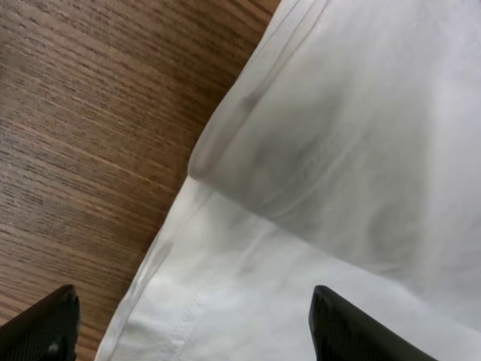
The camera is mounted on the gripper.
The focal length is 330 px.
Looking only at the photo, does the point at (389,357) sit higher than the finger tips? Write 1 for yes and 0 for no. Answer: 0
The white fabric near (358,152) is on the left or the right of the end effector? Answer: right
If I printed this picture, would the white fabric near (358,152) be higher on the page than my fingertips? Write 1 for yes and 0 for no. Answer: 1
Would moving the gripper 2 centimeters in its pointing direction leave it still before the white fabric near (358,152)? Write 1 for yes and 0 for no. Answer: 1
